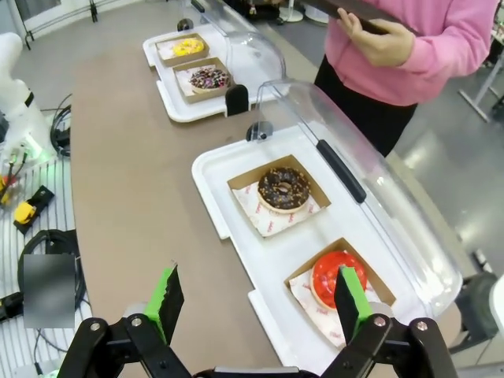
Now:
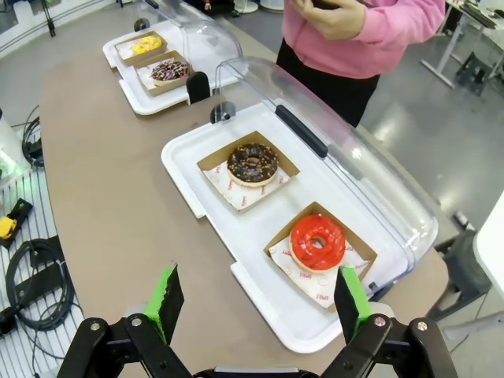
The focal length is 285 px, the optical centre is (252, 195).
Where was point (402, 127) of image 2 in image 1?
[433, 156]
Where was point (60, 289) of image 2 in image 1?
[72, 283]
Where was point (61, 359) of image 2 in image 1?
[64, 352]
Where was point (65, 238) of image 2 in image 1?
[84, 238]
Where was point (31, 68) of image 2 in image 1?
[69, 50]
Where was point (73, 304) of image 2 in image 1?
[83, 300]
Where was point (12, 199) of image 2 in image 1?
[35, 185]
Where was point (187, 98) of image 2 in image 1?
[224, 110]
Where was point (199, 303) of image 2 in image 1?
[212, 325]
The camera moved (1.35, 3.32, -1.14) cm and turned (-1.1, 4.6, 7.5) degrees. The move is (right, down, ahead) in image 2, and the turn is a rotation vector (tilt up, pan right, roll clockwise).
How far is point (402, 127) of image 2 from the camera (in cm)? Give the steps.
Same point in image 1: (433, 156)
Lens distortion: too large to triangulate
Estimated depth ≈ 196.5 cm
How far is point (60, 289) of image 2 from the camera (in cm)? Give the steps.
Same point in image 1: (72, 283)
Lens distortion: too large to triangulate
Estimated depth ≈ 52.8 cm
